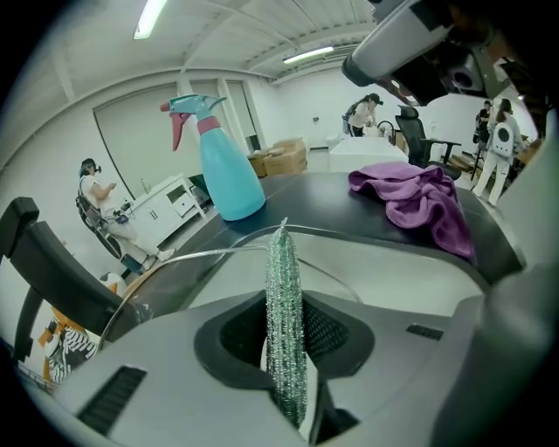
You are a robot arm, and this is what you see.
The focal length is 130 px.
Question: In this picture, how far from the camera is the surface at (181, 186)? Reply in plain English.
Answer: Depth: 162.0 centimeters.

Question: How far does the teal spray bottle at (225, 170) lie from the point of view of this shot? Reply in plain English.
Answer: I'd estimate 15.7 centimeters.

Question: How far away does the surface at (300, 188) sit from the point where this was shot? Reply in plain English.
Answer: I'd say 23.6 centimeters.

Question: What distance is there between the surface at (300, 188) and the teal spray bottle at (225, 170)? Reply in plain English.
Answer: Looks like 13.4 centimeters.

